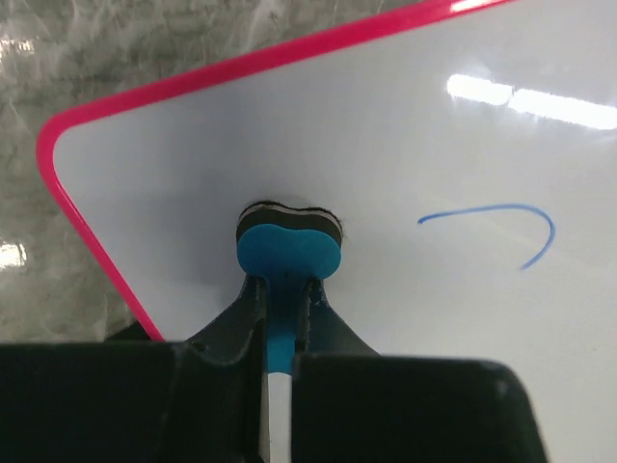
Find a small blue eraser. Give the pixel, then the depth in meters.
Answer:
(287, 253), 0.125 meters

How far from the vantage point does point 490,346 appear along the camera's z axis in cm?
17.4

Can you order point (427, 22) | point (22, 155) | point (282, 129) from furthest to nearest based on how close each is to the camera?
point (22, 155)
point (282, 129)
point (427, 22)

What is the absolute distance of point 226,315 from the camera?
99 mm

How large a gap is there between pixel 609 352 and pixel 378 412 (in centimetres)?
18.3

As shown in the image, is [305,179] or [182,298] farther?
[182,298]

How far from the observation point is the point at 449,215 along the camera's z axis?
0.458ft

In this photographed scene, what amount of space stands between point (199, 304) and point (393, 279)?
0.277 feet

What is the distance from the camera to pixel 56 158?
0.133 m

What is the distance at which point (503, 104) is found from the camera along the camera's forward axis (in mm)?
115

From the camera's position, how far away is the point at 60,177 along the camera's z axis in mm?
137

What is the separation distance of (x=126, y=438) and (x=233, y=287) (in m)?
0.128

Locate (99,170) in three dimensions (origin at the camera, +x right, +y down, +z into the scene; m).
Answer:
(-0.074, -0.023, 0.134)

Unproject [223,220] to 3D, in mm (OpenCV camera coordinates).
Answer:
(-32, -5, 143)

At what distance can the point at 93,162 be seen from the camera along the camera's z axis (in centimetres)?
13.3

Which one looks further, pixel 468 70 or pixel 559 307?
pixel 559 307

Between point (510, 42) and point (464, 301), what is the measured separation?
0.330 feet

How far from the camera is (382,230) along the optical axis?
0.145m
